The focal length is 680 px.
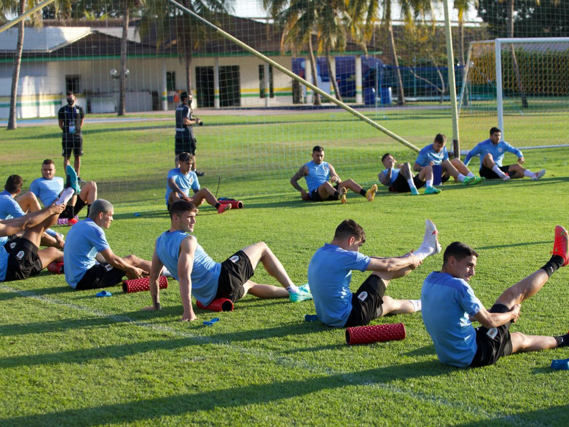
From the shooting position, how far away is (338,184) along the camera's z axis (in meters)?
14.1

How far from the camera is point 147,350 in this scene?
5767 millimetres

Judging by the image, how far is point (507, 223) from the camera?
10625 mm

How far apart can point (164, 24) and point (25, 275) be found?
29.5 m

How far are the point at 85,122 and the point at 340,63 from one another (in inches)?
968

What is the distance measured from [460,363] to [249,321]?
2.20 meters

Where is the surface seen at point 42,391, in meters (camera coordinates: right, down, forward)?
(-1.76, 1.29, 4.94)

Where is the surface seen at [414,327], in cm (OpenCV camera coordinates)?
(118, 103, 612)

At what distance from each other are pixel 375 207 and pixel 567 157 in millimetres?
9620

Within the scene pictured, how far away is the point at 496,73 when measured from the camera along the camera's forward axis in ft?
63.9

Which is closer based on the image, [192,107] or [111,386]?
[111,386]

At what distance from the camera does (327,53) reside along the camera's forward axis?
134 feet

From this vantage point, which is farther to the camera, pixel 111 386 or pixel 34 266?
pixel 34 266

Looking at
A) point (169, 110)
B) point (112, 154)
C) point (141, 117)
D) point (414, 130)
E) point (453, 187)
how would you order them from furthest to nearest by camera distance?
1. point (169, 110)
2. point (141, 117)
3. point (414, 130)
4. point (112, 154)
5. point (453, 187)

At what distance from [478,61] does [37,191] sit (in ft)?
53.8

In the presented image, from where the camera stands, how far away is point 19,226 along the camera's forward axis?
814 cm

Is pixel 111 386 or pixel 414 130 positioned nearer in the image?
pixel 111 386

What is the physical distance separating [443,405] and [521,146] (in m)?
19.6

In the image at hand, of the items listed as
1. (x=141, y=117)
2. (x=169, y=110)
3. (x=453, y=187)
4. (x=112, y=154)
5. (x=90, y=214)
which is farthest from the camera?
(x=169, y=110)

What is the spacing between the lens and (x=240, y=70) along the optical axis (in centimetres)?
4379

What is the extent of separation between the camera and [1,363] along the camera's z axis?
5534mm

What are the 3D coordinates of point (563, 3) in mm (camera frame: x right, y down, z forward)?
(14144, -10662, 34373)

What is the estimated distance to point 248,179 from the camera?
17.9 m
